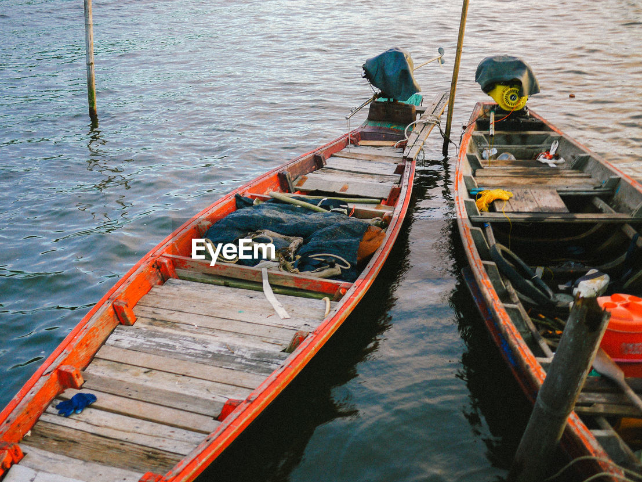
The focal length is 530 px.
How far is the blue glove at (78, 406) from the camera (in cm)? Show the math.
Endpoints: (58, 414), (95, 395)
Physical size ≈ 38.8 cm
Apparent size = √((95 - 58)² + (414 - 395)²) = 42 px
Distance = focal length · physical size / apparent size = 530 · 38.8 / 42 = 489.6 cm
